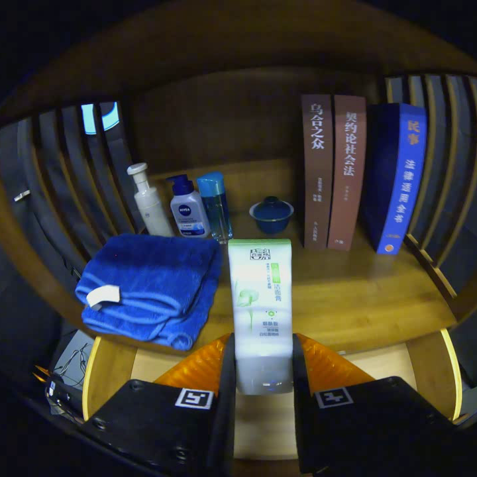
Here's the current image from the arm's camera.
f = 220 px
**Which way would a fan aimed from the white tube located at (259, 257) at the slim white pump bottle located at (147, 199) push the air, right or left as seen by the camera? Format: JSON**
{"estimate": "left"}

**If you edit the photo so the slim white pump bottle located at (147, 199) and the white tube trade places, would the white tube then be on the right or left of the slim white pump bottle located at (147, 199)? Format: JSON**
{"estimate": "left"}

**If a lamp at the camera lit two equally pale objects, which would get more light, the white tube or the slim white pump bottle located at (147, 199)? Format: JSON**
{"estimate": "the white tube"}

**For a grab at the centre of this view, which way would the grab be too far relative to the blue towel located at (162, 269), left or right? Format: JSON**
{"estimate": "right"}

